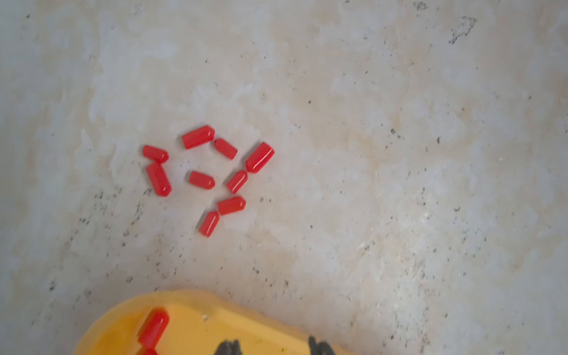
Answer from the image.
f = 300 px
The distance from the camera to the point at column 69, row 17 is 216mm.
In this image, the depth of the mottled desk at column 382, row 84 is roughly 242mm.
The Euclidean distance from the point at column 69, row 17 to the mottled desk at column 382, row 84 measures 249mm.
The point at column 49, row 97 appears at a camera distance of 208mm.
The direct distance between the point at column 49, row 97 and the point at column 121, row 32 works out to 71mm.
The point at column 131, row 85 lies at a distance from the point at column 525, row 245 of about 321mm.
From where the picture was taken, the point at column 138, row 8 is about 224mm away.
